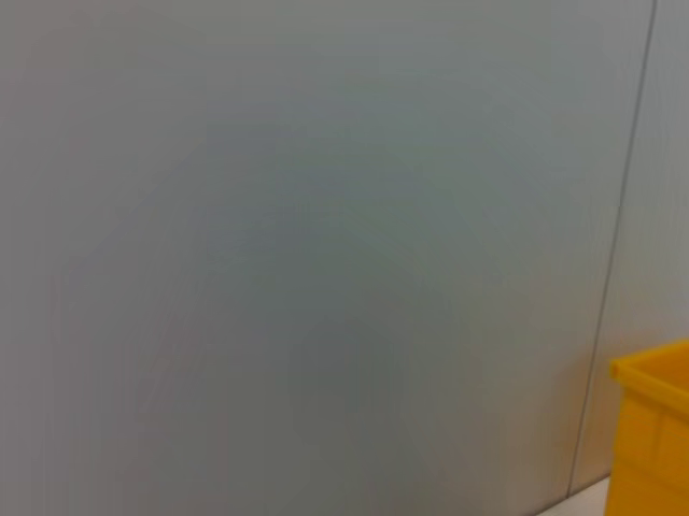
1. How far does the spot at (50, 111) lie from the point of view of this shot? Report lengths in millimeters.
The camera sees the spot at (50, 111) at a depth of 195 mm.
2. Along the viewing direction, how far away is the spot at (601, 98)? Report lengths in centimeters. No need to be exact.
From the viewpoint of this photo, the spot at (601, 98) is 35 cm away.
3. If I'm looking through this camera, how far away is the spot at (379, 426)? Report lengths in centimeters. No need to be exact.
Measured from the camera, the spot at (379, 426) is 32 cm away.
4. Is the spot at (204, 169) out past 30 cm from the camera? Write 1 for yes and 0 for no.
0
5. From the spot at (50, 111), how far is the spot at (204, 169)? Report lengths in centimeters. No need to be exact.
The segment joining the spot at (50, 111) and the spot at (204, 169) has a length of 5 cm.
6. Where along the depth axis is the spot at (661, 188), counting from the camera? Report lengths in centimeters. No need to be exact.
Along the camera's viewing axis, the spot at (661, 188) is 42 cm out.
